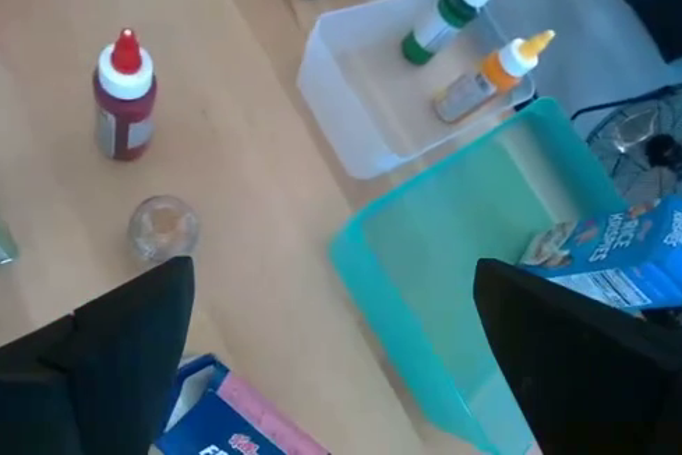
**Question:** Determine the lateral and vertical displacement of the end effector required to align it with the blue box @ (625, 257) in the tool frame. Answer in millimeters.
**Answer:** right: 222 millimetres, down: 94 millimetres

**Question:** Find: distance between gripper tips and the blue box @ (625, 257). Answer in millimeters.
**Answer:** 306 millimetres

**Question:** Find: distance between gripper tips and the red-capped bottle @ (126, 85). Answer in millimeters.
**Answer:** 181 millimetres

